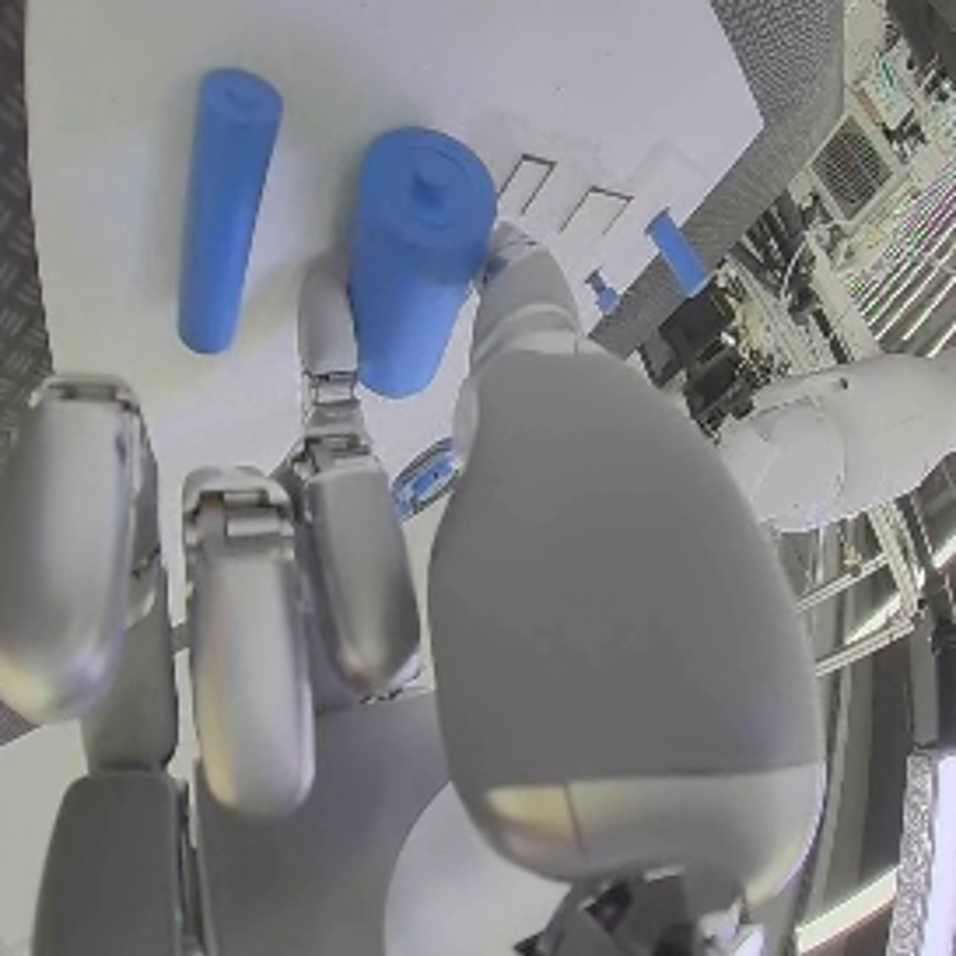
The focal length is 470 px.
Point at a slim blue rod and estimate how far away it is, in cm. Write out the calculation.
Pixel: (225, 208)
Endpoints: (211, 350), (243, 72)
Size in pixels = √((243 - 211)² + (350 - 72)²) = 280 px
Real size ≈ 4.9 cm
Distance from the camera = focal length · real size / size in pixels = 470 · 4.9 / 280 = 8.2 cm
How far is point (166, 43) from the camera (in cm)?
6.0
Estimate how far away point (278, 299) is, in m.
0.124
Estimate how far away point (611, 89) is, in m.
0.138
